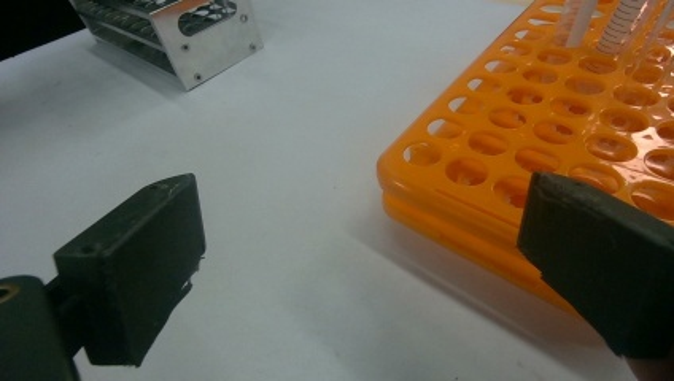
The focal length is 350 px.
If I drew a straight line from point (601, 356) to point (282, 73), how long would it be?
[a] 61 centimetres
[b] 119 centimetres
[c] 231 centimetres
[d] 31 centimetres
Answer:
[d]
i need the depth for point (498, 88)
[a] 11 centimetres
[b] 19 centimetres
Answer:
[b]
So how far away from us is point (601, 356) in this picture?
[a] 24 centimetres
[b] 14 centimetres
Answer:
[b]
